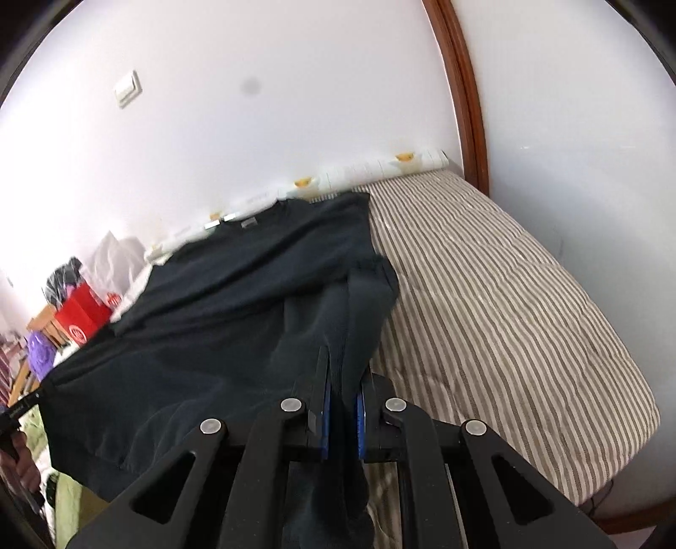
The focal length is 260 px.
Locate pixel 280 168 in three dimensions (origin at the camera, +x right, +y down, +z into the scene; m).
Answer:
(-0.154, -0.300, 0.583)

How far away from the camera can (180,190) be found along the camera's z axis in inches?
23.03

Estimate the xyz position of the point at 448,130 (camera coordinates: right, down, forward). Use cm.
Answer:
(26.5, -40.4, 53.6)

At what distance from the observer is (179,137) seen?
49.3 cm

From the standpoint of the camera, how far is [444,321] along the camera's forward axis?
247mm

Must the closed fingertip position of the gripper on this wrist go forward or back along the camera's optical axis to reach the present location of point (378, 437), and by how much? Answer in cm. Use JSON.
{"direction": "back", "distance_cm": 5.9}

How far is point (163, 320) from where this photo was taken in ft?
1.151

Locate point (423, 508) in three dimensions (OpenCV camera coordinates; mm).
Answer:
(18, 48, 41)

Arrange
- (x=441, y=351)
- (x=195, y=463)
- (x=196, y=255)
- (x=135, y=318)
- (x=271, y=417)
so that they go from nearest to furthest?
(x=195, y=463) < (x=271, y=417) < (x=441, y=351) < (x=135, y=318) < (x=196, y=255)

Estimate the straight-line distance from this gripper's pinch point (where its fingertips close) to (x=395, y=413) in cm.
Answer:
5.5

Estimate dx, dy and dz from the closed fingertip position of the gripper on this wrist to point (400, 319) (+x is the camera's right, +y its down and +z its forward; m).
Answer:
(0.058, -0.007, 0.137)

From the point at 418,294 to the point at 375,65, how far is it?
0.540m

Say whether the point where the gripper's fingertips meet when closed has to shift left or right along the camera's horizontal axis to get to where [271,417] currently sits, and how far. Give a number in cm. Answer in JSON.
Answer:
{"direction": "left", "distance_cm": 2.3}

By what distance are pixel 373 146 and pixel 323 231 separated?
1.023 ft

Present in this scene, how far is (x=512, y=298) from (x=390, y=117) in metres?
0.508

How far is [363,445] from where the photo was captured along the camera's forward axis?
6.8 cm

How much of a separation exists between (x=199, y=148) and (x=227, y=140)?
7.9cm

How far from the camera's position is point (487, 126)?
18.04 inches

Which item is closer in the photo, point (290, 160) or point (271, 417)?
point (271, 417)

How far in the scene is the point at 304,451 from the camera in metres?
0.066

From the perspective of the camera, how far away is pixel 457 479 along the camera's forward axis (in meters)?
0.059

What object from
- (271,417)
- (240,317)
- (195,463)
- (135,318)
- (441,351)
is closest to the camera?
(195,463)

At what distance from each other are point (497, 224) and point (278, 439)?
400 millimetres

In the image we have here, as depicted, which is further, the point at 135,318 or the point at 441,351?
the point at 135,318

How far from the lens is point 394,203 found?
1.528 ft

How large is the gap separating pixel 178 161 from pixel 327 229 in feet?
1.612

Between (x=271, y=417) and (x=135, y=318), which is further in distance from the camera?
(x=135, y=318)
